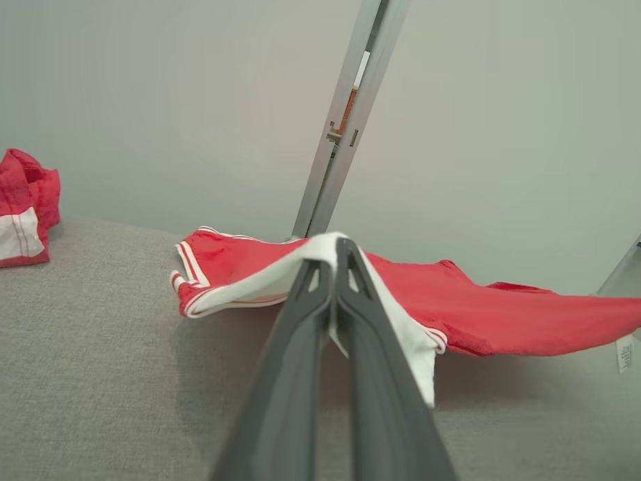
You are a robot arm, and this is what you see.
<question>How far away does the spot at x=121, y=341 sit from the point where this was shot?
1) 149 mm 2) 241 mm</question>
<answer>2</answer>
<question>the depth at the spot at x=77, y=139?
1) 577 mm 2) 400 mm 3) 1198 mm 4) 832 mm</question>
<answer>1</answer>
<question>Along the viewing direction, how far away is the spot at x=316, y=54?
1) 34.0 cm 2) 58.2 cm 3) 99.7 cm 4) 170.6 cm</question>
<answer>2</answer>
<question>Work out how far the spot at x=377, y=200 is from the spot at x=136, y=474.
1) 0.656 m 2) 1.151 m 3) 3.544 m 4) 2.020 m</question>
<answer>1</answer>
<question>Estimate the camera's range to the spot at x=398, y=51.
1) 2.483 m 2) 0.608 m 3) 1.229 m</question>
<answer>2</answer>
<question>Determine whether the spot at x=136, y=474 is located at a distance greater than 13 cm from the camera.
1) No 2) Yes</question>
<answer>2</answer>
